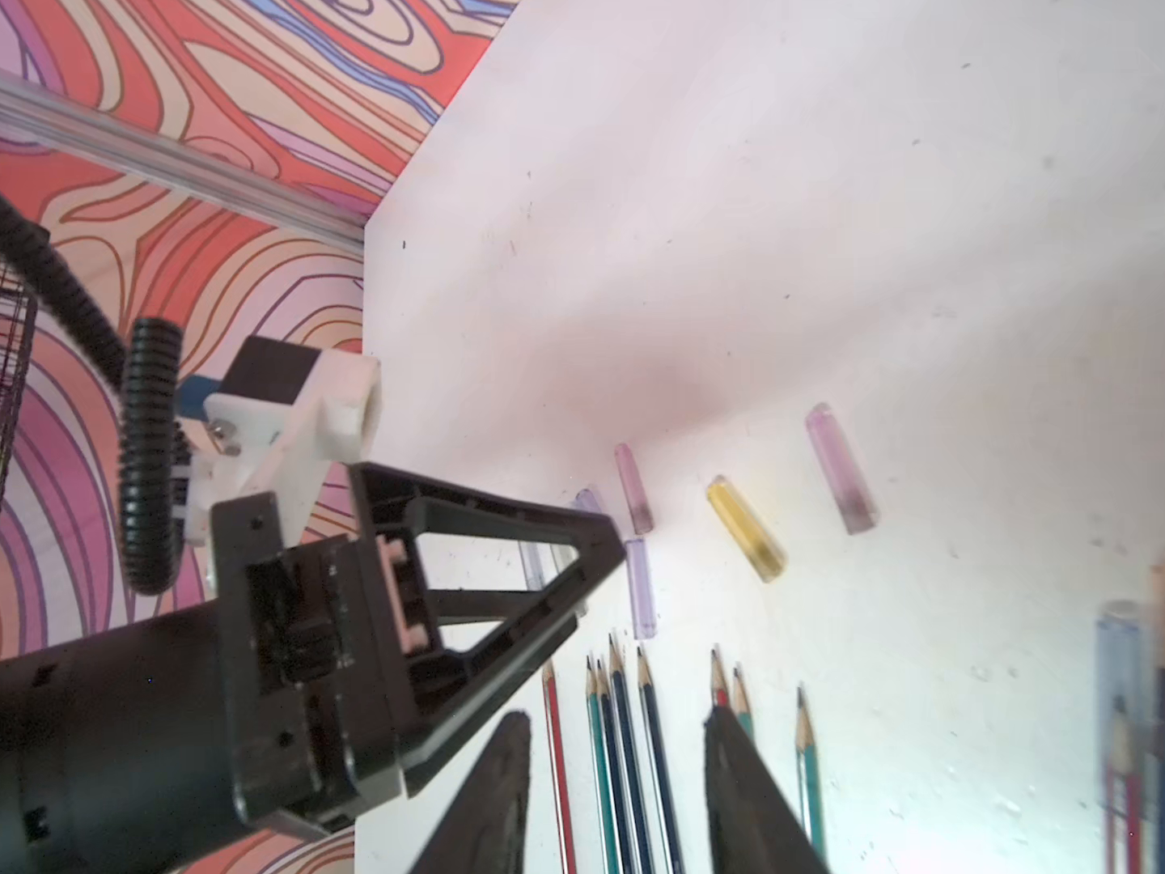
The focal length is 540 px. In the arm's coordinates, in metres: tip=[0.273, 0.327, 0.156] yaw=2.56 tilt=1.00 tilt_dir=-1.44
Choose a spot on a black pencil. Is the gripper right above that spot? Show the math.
Black pencil: pixel (616, 666)
Where the gripper would land: (920, 651)
Error right in the image ≈ -0.154 m
Error up in the image ≈ -0.022 m
Image right, in the arm's axes = (cos(yaw), sin(yaw)) = (cos(2.56), sin(2.56)) = (-0.836, 0.549)
Image up, in the arm's axes = (-sin(yaw), cos(yaw)) = (-0.549, -0.836)
Move = error right × image right + error up × image up = -0.154 × (-0.836, 0.549) + (-0.022) × (-0.549, -0.836) = (0.141, -0.066) m
Goal = tip + move = (0.273, 0.327) + (0.141, -0.066) = (0.414, 0.261) m
Distance to move = √(0.141² + (-0.066)²) = 0.156 m
Lined up (within 0.02 m)? 0.156 ≥ 0.02, so no
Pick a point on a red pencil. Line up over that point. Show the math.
Red pencil: pixel (552, 700)
Where the gripper would land: (920, 651)
Error right in the image ≈ -0.209 m
Error up in the image ≈ -0.046 m
Image right, in the arm's axes = (cos(yaw), sin(yaw)) = (cos(2.56), sin(2.56)) = (-0.836, 0.549)
Image up, in the arm's axes = (-sin(yaw), cos(yaw)) = (-0.549, -0.836)
Move = error right × image right + error up × image up = -0.209 × (-0.836, 0.549) + (-0.046) × (-0.549, -0.836) = (0.200, -0.076) m
Goal = tip + move = (0.273, 0.327) + (0.200, -0.076) = (0.473, 0.251) m
Distance to move = √(0.200² + (-0.076)²) = 0.214 m
Lined up to begin with (within 0.02 m)? 0.214 ≥ 0.02, so no
